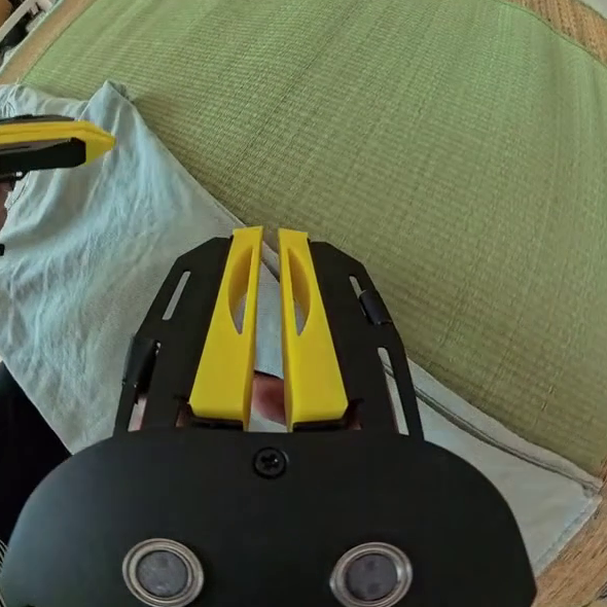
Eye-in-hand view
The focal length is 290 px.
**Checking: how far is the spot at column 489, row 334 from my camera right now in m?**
0.205m

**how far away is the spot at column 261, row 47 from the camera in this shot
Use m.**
0.237m

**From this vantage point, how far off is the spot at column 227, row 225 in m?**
0.217m

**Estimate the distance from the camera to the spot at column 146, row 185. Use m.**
0.226m

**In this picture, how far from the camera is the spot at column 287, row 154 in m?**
0.230m

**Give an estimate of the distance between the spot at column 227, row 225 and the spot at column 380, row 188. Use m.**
0.129m

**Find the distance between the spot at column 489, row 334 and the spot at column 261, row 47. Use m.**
0.366m

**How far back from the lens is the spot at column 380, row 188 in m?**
0.221m

